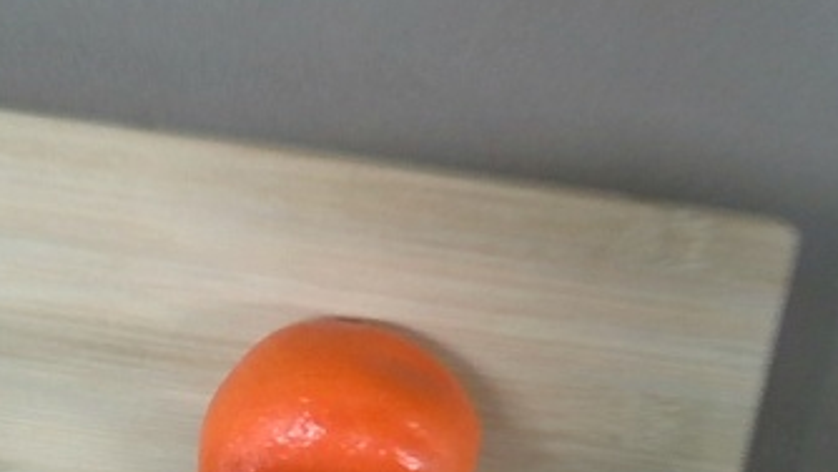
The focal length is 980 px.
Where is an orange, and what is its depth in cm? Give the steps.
Pixel: (337, 463)
Edges: (199, 465), (475, 465)
Size in pixels = 475 - 199 = 276 px
Actual size ≈ 6.9 cm
Distance = focal length · actual size / size in pixels = 980 · 6.9 / 276 = 24.5 cm
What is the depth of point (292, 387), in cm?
23.5
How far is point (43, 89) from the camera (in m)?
0.28
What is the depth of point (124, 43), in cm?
27.9
